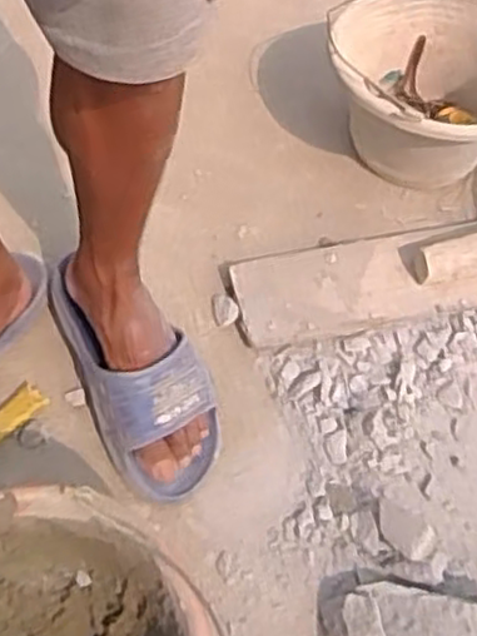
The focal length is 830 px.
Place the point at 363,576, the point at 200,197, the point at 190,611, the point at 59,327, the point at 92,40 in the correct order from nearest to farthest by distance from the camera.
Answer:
the point at 92,40
the point at 190,611
the point at 363,576
the point at 59,327
the point at 200,197

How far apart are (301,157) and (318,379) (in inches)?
12.30

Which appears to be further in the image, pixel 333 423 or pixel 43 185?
pixel 43 185

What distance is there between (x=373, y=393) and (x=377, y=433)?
44 millimetres

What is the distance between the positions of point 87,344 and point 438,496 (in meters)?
0.37

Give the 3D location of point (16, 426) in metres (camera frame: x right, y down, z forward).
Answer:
(-0.213, 0.101, 0.815)

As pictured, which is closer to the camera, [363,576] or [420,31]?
[363,576]

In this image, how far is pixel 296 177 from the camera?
3.365 ft

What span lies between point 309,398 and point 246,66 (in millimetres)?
479

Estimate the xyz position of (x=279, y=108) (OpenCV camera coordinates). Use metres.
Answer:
(0.055, -0.277, 1.072)

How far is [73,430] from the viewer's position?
83.0 centimetres

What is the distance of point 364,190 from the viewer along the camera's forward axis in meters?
1.02

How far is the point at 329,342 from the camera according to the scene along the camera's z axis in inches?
35.46

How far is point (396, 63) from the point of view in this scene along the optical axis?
105.5 centimetres

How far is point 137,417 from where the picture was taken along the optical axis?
783 mm

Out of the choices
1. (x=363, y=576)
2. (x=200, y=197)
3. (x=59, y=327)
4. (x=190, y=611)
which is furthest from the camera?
(x=200, y=197)

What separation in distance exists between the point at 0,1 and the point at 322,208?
0.55m

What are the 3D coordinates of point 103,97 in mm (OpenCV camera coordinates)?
(-90, -148, 539)

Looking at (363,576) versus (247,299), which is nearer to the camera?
(363,576)

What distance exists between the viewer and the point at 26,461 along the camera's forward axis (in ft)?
2.65

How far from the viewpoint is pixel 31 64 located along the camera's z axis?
107.5 centimetres

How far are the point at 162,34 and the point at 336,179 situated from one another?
24.19 inches

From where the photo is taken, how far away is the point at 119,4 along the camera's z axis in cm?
42.4
